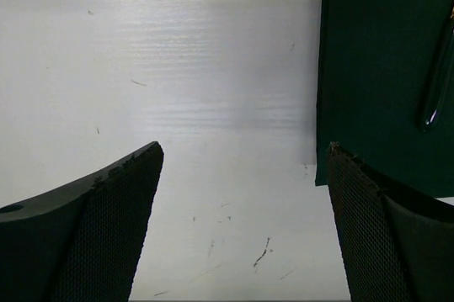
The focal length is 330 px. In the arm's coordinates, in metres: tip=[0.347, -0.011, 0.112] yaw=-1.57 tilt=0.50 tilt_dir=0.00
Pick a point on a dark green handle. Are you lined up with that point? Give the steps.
Dark green handle: pixel (437, 82)
Spot straight below the gripper: (248, 82)
Offset right in the image ≈ 0.133 m
Offset up in the image ≈ 0.005 m
Image right, in the arm's axes = (cos(yaw), sin(yaw)) = (cos(-1.57), sin(-1.57)) = (0.001, -1.000)
Image up, in the arm's axes = (-sin(yaw), cos(yaw)) = (1.000, 0.001)
Move = offset right × image right + offset up × image up = 0.133 × (0.001, -1.000) + 0.005 × (1.000, 0.001) = (0.005, -0.133) m
Target = tip + move = (0.347, -0.011) + (0.005, -0.133) = (0.352, -0.144) m
Length of the move = √(0.005² + (-0.133)²) = 0.133 m
Lined up (within 0.02 m)? 0.133 ≥ 0.02, so no
